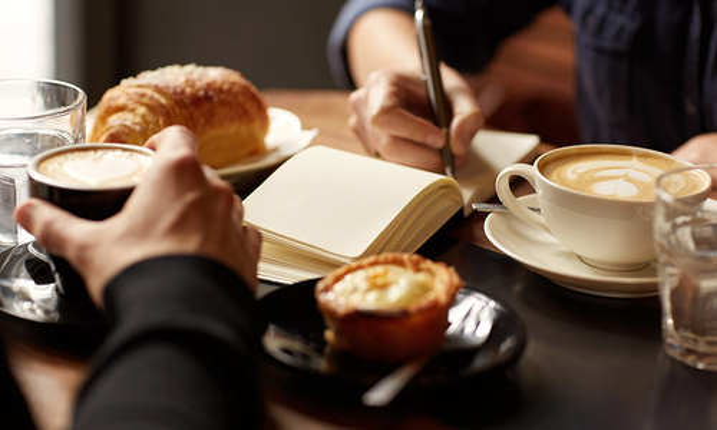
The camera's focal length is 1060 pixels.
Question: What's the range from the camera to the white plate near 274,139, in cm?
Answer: 91.2 centimetres.

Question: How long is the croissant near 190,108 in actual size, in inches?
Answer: 5.6 inches.

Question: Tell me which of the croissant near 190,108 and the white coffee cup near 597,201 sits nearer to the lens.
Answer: The white coffee cup.

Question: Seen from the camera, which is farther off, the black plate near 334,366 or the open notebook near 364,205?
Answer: The open notebook.

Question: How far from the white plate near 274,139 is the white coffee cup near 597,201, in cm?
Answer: 34.1 centimetres.

